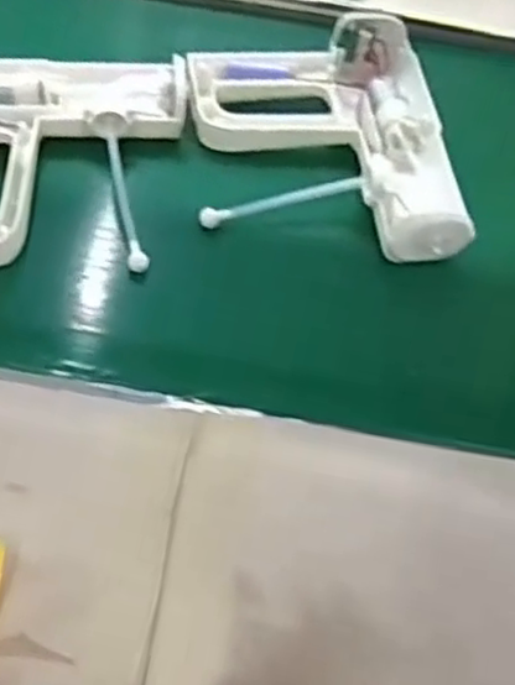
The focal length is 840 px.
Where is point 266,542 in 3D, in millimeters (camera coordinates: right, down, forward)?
(5, 116, 483)

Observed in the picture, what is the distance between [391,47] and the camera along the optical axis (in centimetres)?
70.7

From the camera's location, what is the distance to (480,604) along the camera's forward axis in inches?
19.16

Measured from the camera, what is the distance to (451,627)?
1.572 feet

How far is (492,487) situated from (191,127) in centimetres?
36.8

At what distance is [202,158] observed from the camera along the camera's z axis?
692 mm

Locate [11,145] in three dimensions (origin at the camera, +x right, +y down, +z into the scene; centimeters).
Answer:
(-18.1, -14.4, 61.6)

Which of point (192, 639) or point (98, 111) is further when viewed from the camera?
point (98, 111)

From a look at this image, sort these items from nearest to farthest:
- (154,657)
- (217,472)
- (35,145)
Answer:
1. (154,657)
2. (217,472)
3. (35,145)

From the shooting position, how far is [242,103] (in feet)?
2.229

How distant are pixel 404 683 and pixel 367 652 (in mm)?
25

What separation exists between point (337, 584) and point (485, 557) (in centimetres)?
9.0

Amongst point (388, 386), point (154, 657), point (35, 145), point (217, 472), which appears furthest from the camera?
point (388, 386)

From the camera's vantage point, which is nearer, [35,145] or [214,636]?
[214,636]

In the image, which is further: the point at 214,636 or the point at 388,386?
the point at 388,386

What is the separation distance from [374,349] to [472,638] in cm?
32.2

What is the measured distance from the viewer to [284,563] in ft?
1.570

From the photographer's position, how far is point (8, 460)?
1.626ft

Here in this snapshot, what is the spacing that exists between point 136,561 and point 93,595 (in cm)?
3.1

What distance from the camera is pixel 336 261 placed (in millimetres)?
712

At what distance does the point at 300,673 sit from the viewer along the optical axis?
45.1 centimetres

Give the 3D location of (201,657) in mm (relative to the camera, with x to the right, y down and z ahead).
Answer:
(-31, 172, 451)

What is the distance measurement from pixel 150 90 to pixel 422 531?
396 millimetres
